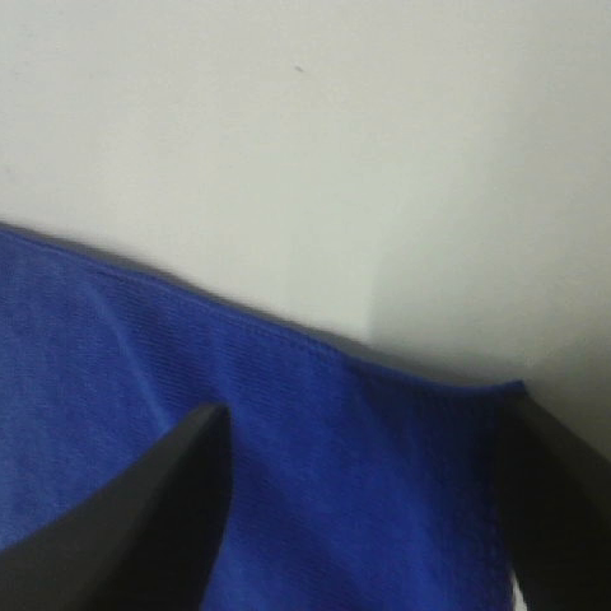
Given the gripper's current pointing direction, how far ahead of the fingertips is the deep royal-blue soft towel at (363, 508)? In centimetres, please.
The deep royal-blue soft towel at (363, 508) is 1.2 cm ahead.
